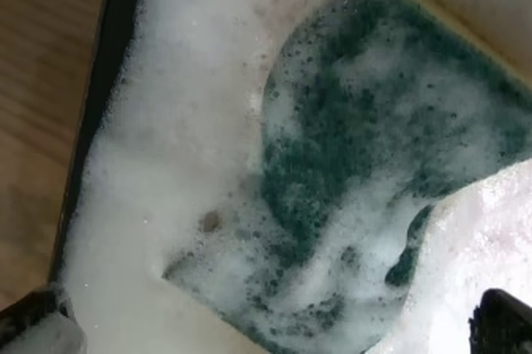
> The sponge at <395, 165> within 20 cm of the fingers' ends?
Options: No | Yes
Yes
